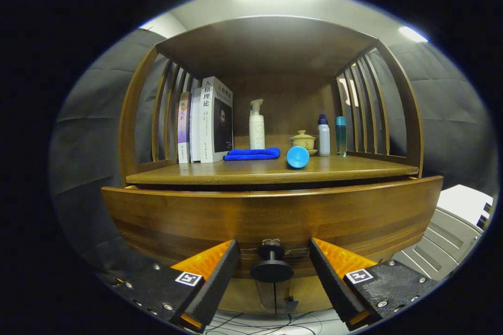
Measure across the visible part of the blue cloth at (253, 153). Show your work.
Actual size ~ 14.3 cm
Endpoints: (225, 155), (279, 153)
Size in the image = sqrt((279 - 225)**2 + (155 - 153)**2) = 54 px
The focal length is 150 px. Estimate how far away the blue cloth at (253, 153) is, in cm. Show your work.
Distance = focal length * actual size / size in the image = 150 * 14.3 / 54 = 39.7 cm
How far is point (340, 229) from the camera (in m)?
0.138
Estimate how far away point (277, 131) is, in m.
0.532
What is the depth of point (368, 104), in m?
0.320
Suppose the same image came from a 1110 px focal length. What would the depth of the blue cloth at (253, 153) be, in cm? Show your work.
Distance = focal length * actual size / size in the image = 1110 * 14.3 / 54 = 293.9 cm
